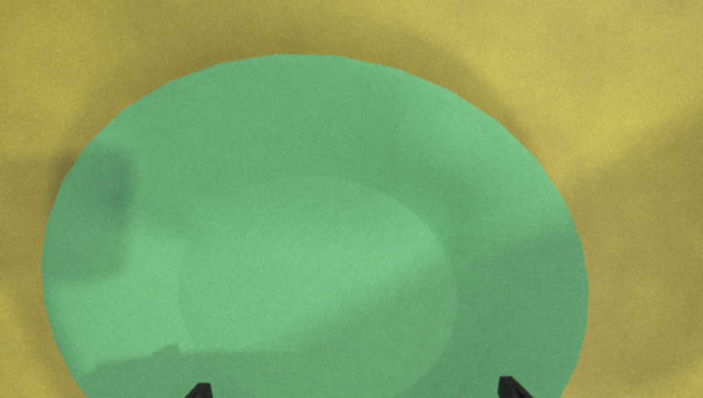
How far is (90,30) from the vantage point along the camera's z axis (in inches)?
6.12

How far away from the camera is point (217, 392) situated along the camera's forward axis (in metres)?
0.21

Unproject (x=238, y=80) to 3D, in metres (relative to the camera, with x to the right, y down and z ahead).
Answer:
(-0.036, -0.038, 0.139)

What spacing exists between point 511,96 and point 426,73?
32mm

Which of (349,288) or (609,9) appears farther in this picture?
(349,288)

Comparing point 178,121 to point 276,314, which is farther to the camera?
point 276,314

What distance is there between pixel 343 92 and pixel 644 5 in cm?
10.5

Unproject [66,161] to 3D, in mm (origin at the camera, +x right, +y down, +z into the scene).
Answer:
(-114, -15, 174)

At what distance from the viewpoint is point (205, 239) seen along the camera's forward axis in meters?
0.18

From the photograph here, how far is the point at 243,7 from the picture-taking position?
5.93 inches

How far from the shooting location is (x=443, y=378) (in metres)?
0.20

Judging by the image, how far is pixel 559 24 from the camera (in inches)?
5.86

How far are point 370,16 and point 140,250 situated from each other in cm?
12.7

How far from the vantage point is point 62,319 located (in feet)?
0.58

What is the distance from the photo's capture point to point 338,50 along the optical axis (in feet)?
0.51

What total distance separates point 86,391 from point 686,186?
0.856ft

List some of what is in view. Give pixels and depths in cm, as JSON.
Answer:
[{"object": "plate", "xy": [312, 243], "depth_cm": 17.9}]
